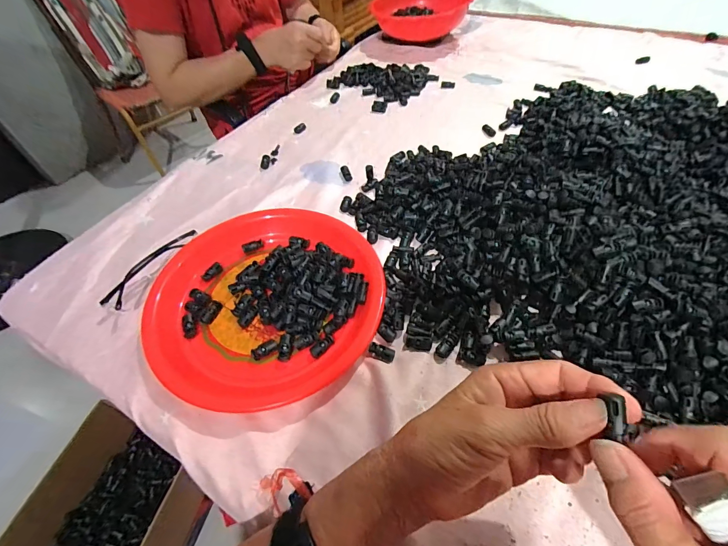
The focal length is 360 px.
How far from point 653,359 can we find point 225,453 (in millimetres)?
398

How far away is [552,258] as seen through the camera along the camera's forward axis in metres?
0.369

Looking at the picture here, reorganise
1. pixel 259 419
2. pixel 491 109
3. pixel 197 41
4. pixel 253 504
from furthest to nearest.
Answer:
pixel 197 41 → pixel 491 109 → pixel 259 419 → pixel 253 504

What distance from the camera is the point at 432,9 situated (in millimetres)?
869

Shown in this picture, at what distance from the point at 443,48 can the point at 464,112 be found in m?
0.305

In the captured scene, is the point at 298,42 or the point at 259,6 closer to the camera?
the point at 298,42

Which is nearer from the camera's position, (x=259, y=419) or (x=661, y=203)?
(x=259, y=419)

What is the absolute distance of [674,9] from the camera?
88.4 cm

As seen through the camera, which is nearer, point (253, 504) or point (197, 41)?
point (253, 504)

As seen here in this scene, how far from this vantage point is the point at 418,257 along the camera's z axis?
1.437 feet

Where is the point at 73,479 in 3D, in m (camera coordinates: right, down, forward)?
(-0.536, 0.381, 0.662)

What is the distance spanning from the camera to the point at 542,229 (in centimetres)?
40.2

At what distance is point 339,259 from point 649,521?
34.1 centimetres

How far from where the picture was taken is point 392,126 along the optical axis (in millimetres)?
633

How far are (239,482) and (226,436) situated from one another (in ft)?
0.135

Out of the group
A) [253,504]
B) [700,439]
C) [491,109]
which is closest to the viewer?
[700,439]

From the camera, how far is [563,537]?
26.7cm

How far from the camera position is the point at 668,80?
652 mm

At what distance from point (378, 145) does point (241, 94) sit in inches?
15.92

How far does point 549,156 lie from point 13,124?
1.611m

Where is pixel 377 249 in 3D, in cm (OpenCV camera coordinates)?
(1.8, -3.0, 46.3)

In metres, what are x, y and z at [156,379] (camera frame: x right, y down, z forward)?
(-0.207, 0.107, 0.359)

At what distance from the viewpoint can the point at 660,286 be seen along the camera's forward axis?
0.337 metres
